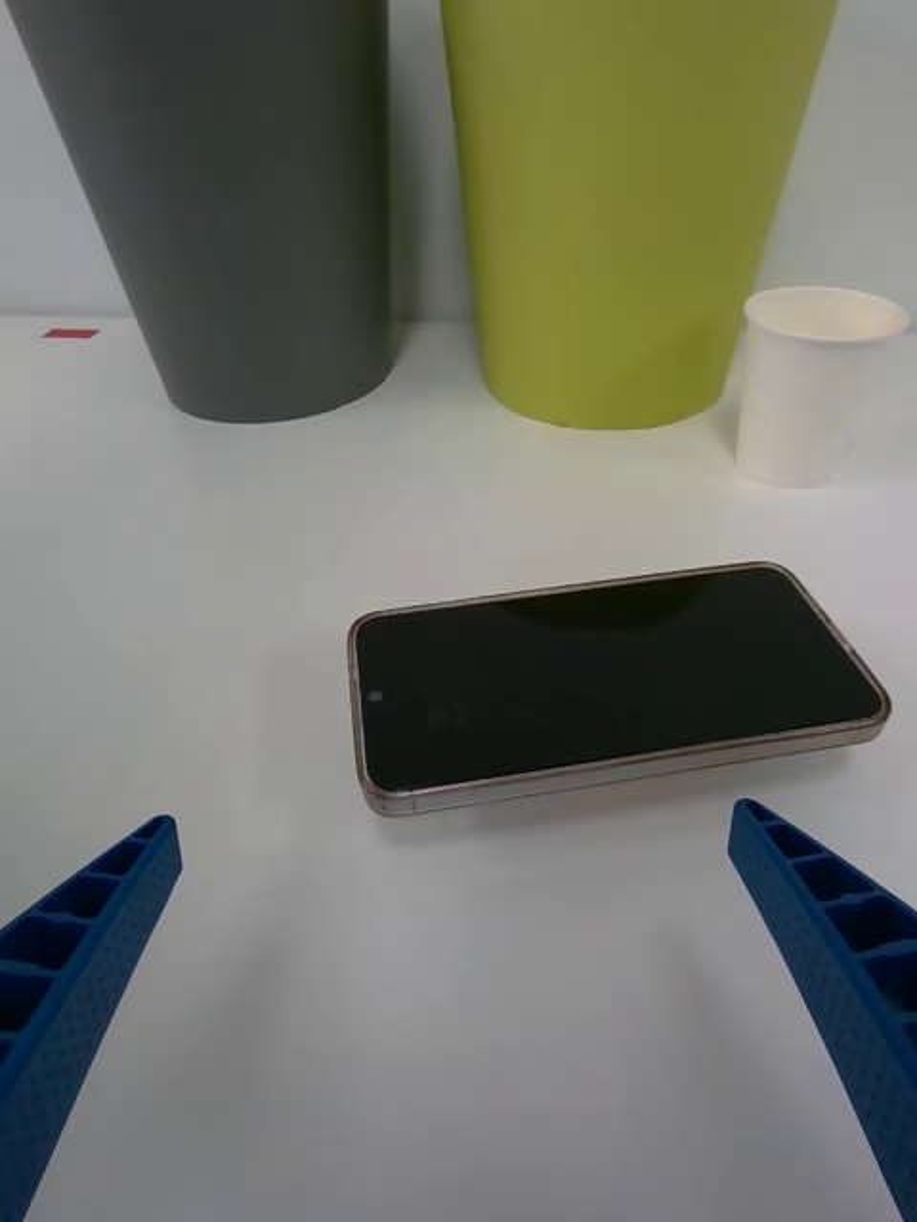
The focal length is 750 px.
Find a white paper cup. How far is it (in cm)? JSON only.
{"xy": [807, 371], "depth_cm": 33.7}
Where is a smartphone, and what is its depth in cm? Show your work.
Location: (702, 669)
Endpoints: (353, 719), (846, 643)
Size in pixels = sqrt((846 - 353)^2 + (719 - 643)^2) = 499 px
Real size ≈ 16.3 cm
Distance from the camera = focal length * real size / size in pixels = 750 * 16.3 / 499 = 24.5 cm
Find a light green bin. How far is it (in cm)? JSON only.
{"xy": [619, 205], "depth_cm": 35.4}
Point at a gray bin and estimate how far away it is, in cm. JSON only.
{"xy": [243, 193], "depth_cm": 37.9}
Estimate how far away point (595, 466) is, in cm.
41.2
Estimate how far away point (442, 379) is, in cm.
50.7
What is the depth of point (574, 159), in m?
0.345
